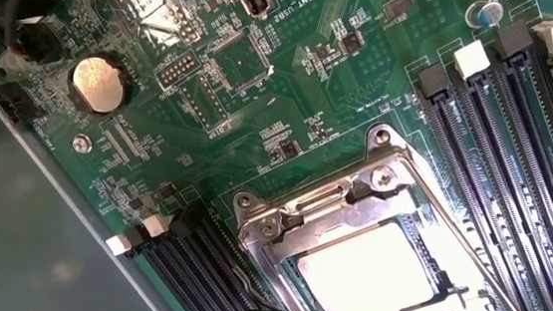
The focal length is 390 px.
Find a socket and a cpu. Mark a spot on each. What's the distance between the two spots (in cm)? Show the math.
Socket: at (368, 246), depth ≈ 14.7 cm
Cpu: at (368, 270), depth ≈ 15.1 cm
Difference across the image ≈ 1.0 cm
Depth difference = 15.1 − 14.7 = 0.4 cm
Straight-line distance = √(difference across the image² + depth difference²) = √(1.0² + 0.4²) = 1.1 cm
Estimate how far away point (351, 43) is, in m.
0.125
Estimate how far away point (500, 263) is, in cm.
14.6
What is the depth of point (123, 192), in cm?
16.9
